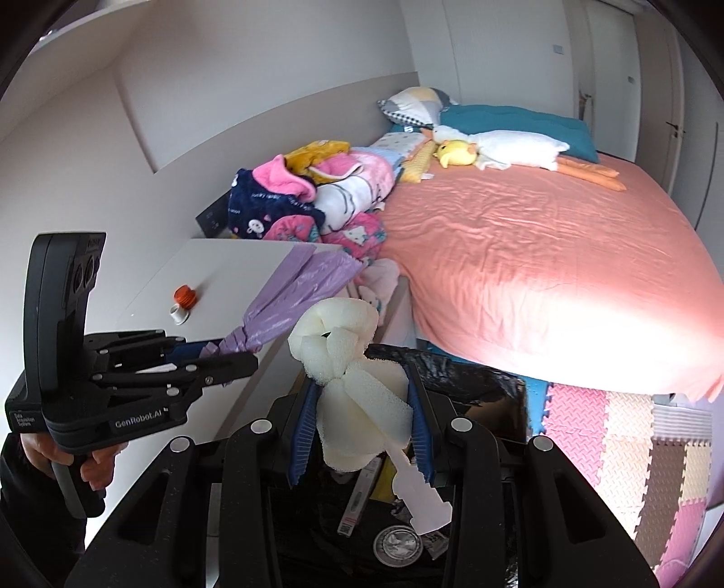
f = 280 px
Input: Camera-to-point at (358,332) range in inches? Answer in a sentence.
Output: From the viewpoint of this photo, the point at (358,332) is 4.7in away.
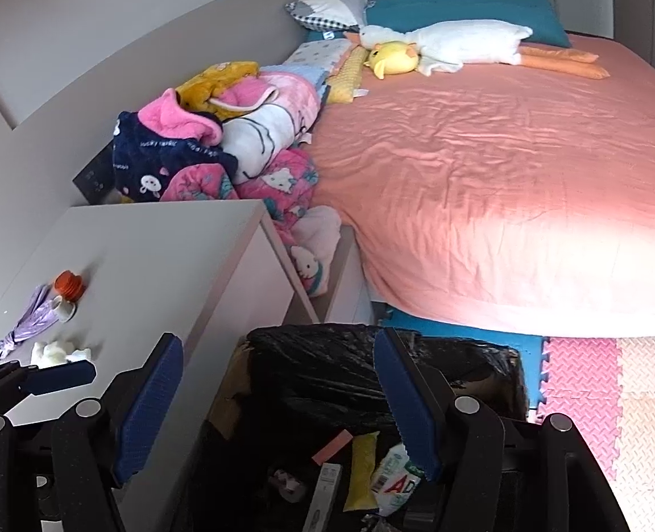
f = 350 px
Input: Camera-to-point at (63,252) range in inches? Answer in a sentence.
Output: From the viewpoint of this photo, the point at (63,252) is 18.7in away.
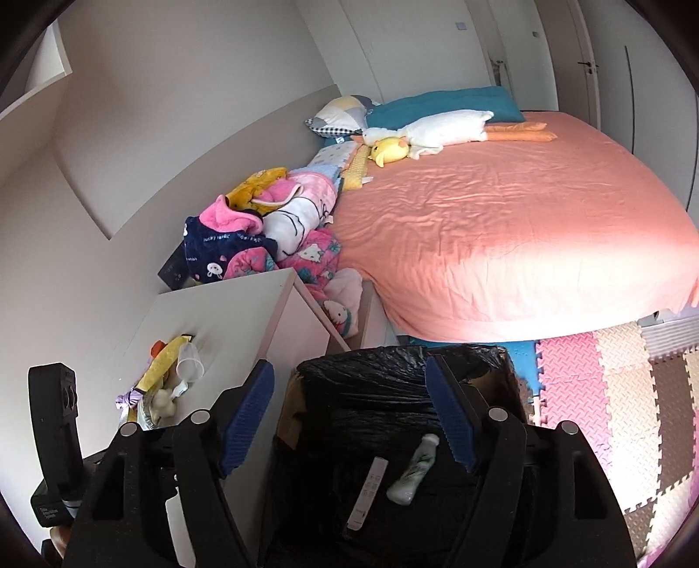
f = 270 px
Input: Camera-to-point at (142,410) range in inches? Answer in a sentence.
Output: From the viewpoint of this photo, the point at (142,410) is 10.5in away.
